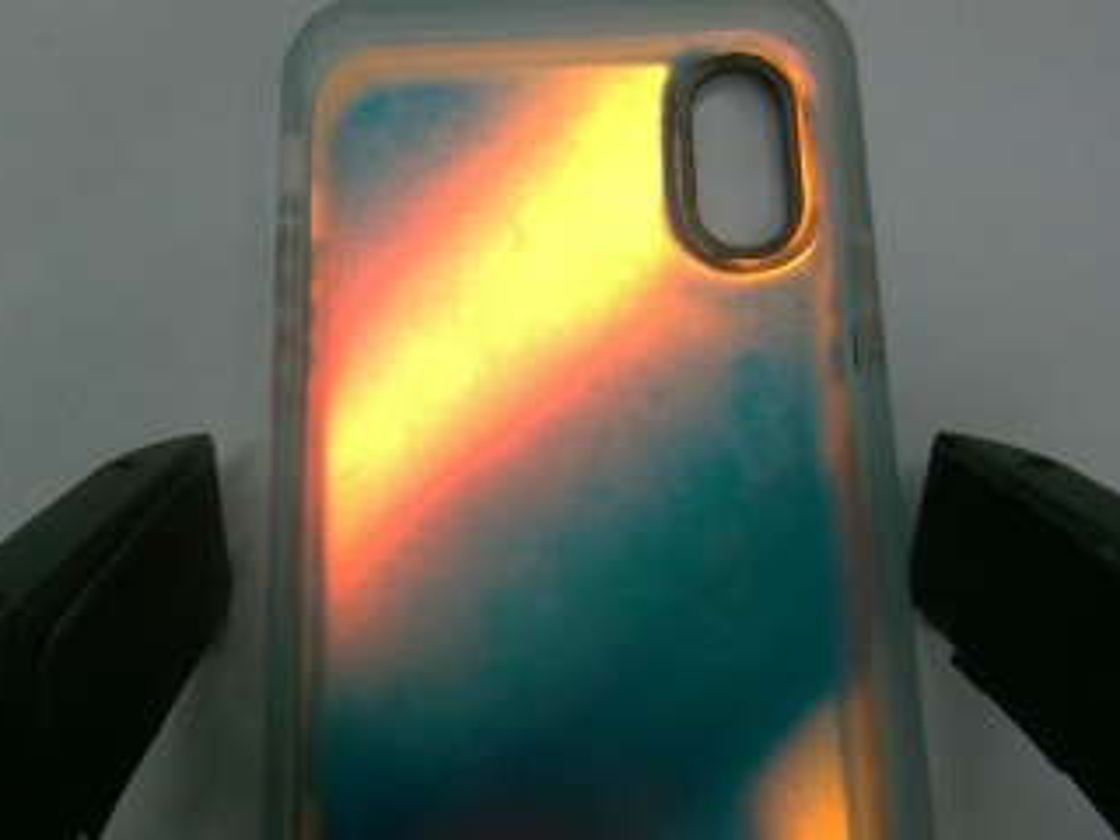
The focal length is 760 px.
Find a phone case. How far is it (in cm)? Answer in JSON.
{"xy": [575, 474], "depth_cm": 10.9}
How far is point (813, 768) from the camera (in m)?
0.10
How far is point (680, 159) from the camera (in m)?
0.12
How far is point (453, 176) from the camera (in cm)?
11.4
